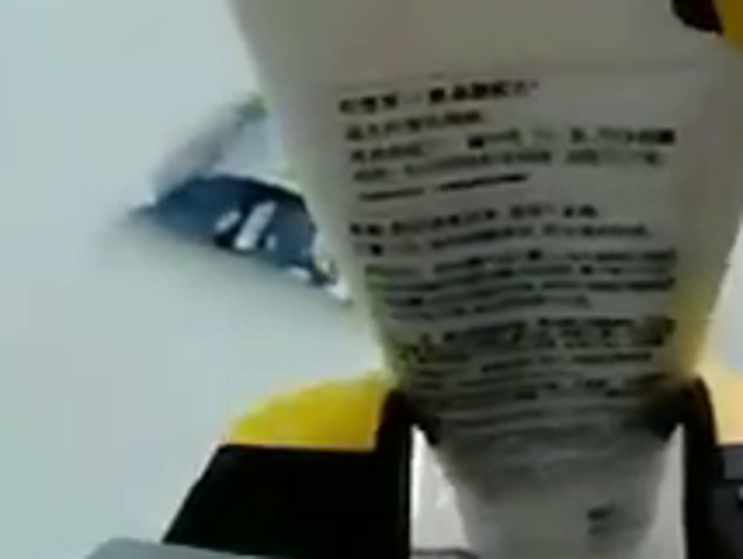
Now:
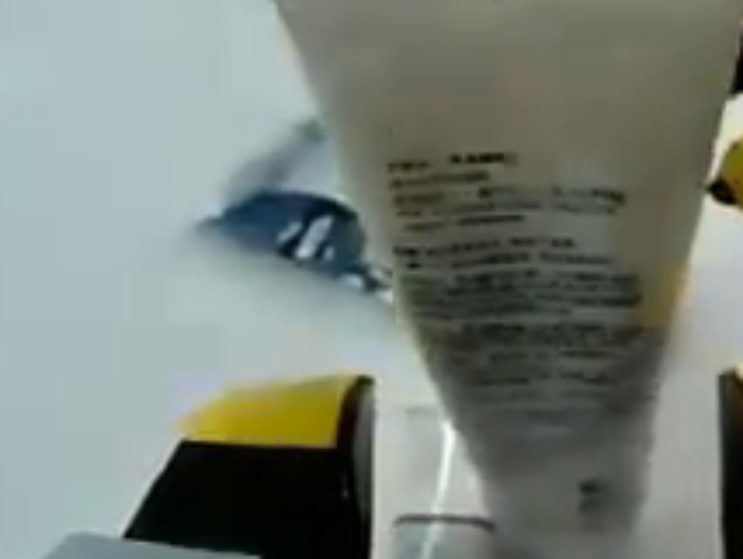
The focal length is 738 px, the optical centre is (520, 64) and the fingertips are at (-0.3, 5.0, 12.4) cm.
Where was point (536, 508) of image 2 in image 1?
[531, 539]
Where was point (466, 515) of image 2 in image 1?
[446, 547]
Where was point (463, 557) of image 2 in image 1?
out of view
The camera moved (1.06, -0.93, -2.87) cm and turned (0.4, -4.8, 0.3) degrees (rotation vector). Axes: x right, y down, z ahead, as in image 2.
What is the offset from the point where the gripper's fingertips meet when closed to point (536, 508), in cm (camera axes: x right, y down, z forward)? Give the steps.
In image 1: (531, 539)
Lens distortion: noticeable, but triangulation still works here
Without the rotation = (531, 539) rotated by (-0.4, 4.8, -0.3) degrees = (596, 548)
Disparity in x = 596 - 536 = 60 px
Pixels from centre = 596 - 520 = 76 px
Depth = (focal length * move right - pixels from centre * move ahead) / disparity = (738 * 1.06 - 76 * (-2.87)) / 60 = (782.28 - (-218.12)) / 60 = 1000.4 / 60 = 16.7 cm
Right of the camera ≈ 0.4 cm
Down from the camera ≈ 11.6 cm
From the fingertips = (right, down, depth) - fingertips = (0.4, 11.6, 16.7) - (-0.3, 5.0, 12.4) = (0.7, 6.6, 4.3) cm
Would closing now pinch that exact spot? no
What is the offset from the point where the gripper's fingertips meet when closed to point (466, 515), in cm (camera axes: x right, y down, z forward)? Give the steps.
In image 1: (446, 547)
Lens distortion: noticeable, but triangulation still works here
Without the rotation = (446, 547) rotated by (-0.4, 4.8, -0.3) degrees = (510, 552)
Disparity in x = 510 - 466 = 44 px
Pixels from centre = 510 - 520 = -10 px
Depth = (focal length * move right - pixels from centre * move ahead) / disparity = (738 * 1.06 - (-10) * (-2.87)) / 44 = (782.28 - 28.7) / 44 = 753.58 / 44 = 17.1 cm
Right of the camera ≈ -1.4 cm
Down from the camera ≈ 12.1 cm
From the fingertips = (right, down, depth) - fingertips = (-1.4, 12.1, 17.1) - (-0.3, 5.0, 12.4) = (-1.1, 7.1, 4.7) cm
Would closing now pinch that exact spot? no
